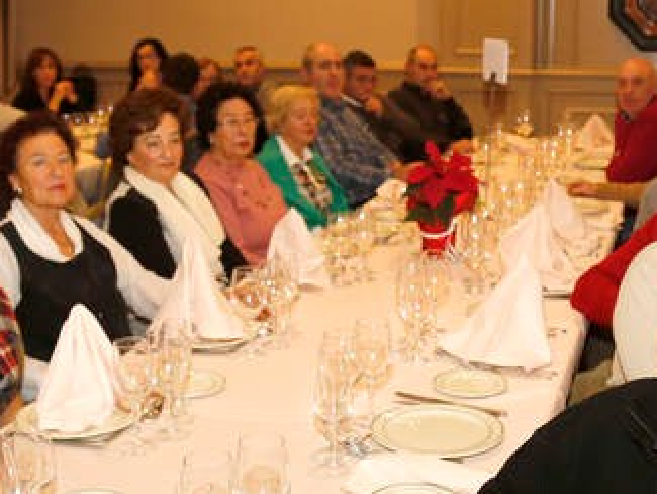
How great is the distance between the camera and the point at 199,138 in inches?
205

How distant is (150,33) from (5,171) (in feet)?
21.1

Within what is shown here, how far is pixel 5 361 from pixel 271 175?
101 inches

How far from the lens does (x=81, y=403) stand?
7.73ft

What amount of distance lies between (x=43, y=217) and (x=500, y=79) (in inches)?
167

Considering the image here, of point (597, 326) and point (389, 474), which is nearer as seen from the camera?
point (389, 474)

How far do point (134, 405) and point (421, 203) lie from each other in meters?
1.75

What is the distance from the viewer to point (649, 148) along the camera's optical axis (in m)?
5.53

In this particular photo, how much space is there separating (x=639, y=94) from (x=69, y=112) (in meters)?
4.84

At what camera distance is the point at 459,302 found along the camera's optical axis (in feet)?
11.4

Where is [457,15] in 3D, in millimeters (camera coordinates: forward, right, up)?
(8551, 991, 1764)

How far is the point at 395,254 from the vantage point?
13.8 ft

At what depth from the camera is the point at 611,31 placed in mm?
8563

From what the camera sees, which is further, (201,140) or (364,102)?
(364,102)

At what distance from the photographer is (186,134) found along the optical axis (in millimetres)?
5574

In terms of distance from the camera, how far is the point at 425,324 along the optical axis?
294 cm

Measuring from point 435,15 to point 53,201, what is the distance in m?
5.90

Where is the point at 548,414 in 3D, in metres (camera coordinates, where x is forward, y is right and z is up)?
(2.56, 0.51, -0.39)

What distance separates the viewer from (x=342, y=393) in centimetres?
222

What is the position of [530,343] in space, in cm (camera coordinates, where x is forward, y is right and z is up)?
(283, 52, -25)

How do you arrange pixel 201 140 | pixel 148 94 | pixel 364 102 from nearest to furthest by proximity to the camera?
1. pixel 148 94
2. pixel 201 140
3. pixel 364 102

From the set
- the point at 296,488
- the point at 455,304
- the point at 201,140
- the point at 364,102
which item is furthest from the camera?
the point at 364,102
